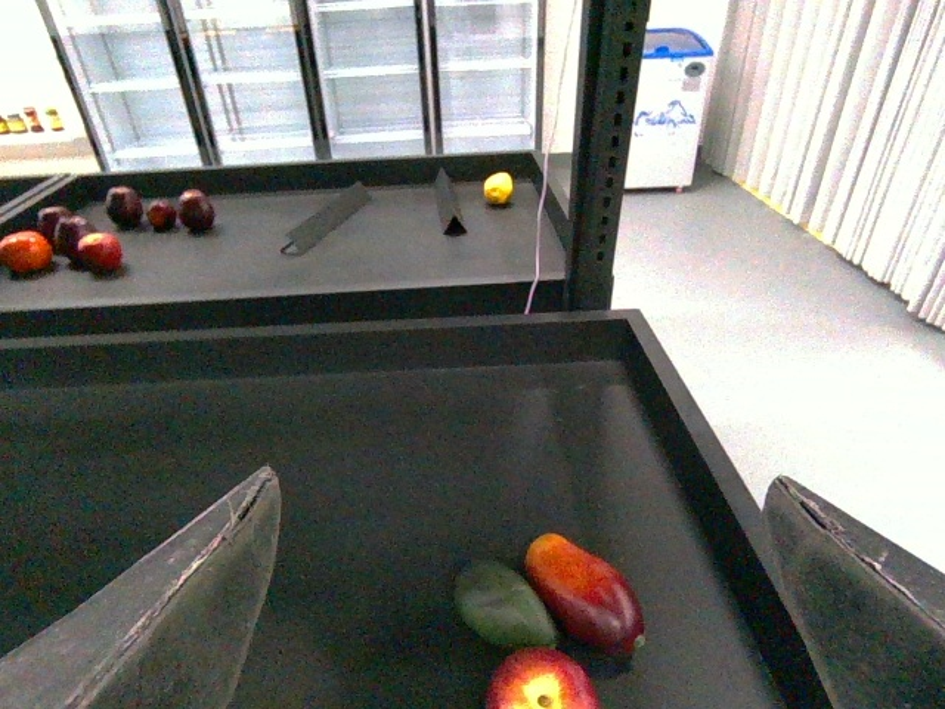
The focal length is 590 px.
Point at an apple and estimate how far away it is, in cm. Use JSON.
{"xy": [542, 681], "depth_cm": 40.7}
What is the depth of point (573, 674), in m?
0.414
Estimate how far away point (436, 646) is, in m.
0.491
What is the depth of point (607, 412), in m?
0.762
